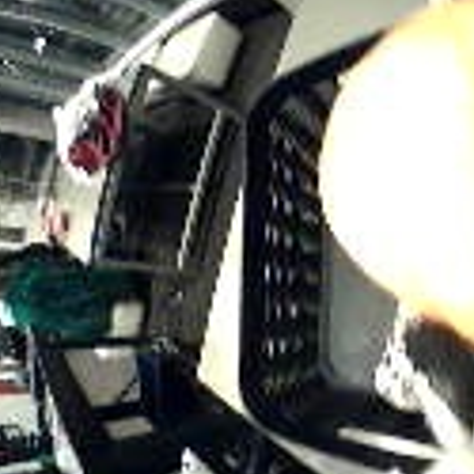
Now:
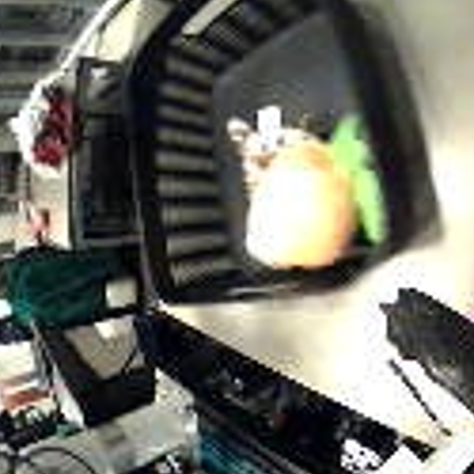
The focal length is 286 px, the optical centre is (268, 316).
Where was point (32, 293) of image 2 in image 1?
[36, 300]
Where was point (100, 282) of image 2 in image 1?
[107, 301]
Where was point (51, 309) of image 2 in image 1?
[52, 320]
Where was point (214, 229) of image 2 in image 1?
[307, 326]
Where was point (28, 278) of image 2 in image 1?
[35, 282]
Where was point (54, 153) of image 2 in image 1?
[93, 159]
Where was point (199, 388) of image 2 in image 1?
out of view
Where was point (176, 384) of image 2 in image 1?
out of view
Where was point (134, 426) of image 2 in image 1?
out of view
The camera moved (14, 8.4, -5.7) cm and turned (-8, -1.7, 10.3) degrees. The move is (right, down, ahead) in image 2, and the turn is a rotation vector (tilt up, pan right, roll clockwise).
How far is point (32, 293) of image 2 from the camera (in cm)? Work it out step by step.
Match in image 1: (36, 300)
Lens distortion: too large to triangulate
Estimated depth ≈ 152.5 cm
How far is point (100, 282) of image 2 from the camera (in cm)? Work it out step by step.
Match in image 1: (107, 301)
Lens distortion: too large to triangulate
Estimated depth ≈ 189.6 cm
